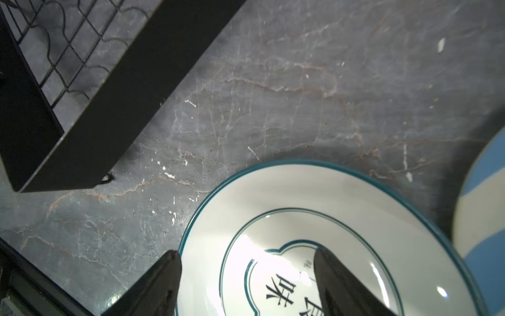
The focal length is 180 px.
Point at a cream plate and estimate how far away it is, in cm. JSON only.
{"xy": [284, 208], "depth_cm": 14.3}
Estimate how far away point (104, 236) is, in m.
0.208
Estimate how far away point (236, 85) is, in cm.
16.9
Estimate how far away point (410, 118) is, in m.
0.127
